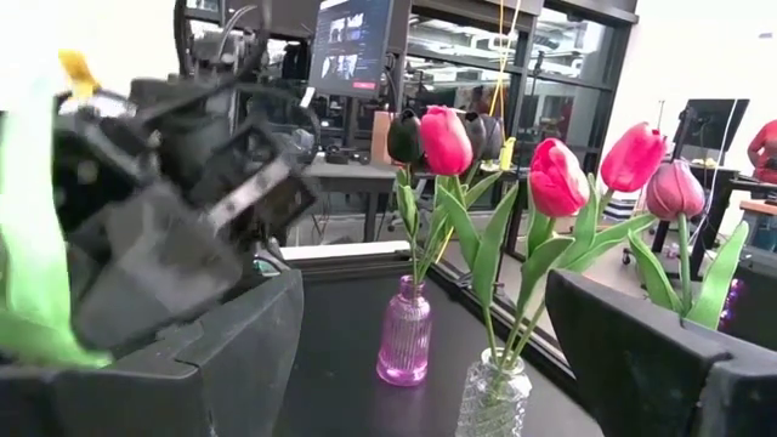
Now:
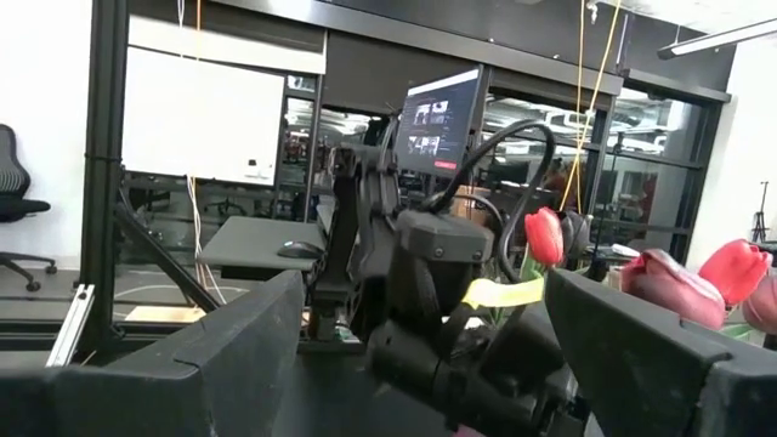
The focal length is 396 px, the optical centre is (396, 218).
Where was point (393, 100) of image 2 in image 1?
[311, 21]
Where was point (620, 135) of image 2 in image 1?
[540, 57]
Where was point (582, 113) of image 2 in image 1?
[505, 35]
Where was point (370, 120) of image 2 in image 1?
[287, 46]
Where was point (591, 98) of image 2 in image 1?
[513, 18]
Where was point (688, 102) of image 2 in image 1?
[602, 23]
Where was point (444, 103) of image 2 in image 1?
[360, 16]
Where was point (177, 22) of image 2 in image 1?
out of view
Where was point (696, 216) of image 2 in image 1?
[605, 135]
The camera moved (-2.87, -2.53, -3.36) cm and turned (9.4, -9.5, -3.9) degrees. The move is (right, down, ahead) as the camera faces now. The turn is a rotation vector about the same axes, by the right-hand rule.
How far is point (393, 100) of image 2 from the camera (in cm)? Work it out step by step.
In image 1: (311, 21)
Lens distortion: small
Without the rotation = (311, 21) rotated by (-9.4, 9.5, 3.9) degrees = (392, 97)
Shift in y = 97 - 100 = -3 px, too small to triangulate
Depth by eye ≈ 365.8 cm
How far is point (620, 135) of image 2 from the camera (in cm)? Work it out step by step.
In image 1: (540, 57)
Lens distortion: small
Without the rotation = (540, 57) rotated by (-9.4, 9.5, 3.9) degrees = (619, 132)
Shift in y = 132 - 135 = -3 px, too small to triangulate
Depth by eye ≈ 448.7 cm
